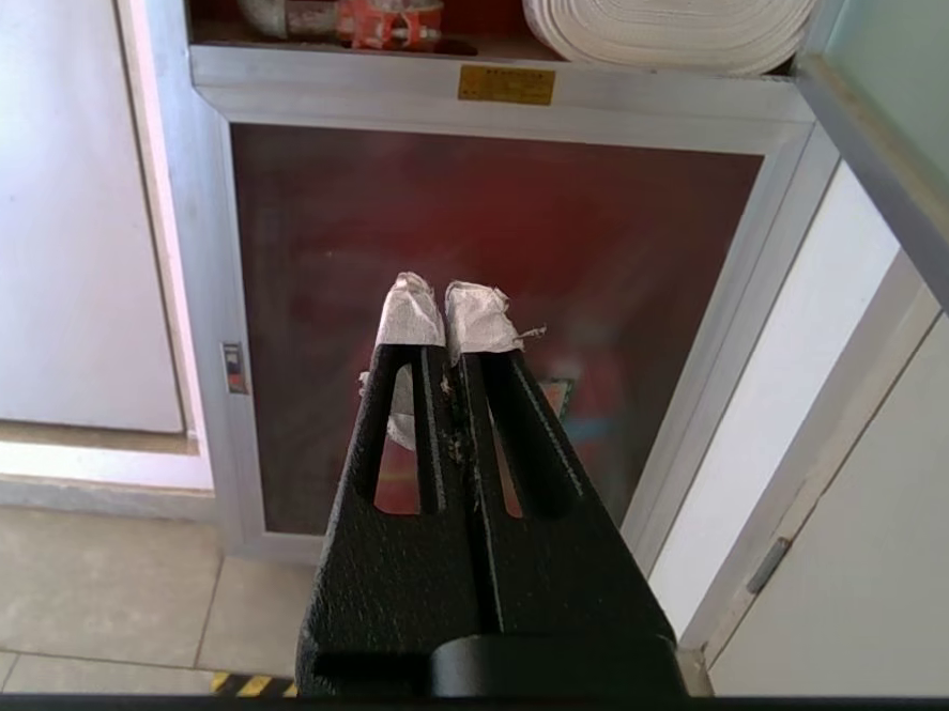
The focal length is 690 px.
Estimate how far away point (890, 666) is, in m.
0.65
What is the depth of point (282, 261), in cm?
80.7
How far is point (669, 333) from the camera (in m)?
0.84
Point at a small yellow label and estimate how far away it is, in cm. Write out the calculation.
Pixel: (491, 83)
Edge pixels: (459, 81), (553, 88)
Size in the image = √((553 − 459)² + (88 − 81)²) = 94 px
Physical size ≈ 9.1 cm
Distance = focal length × physical size ÷ size in the image = 690 × 9.1 ÷ 94 = 66.8 cm
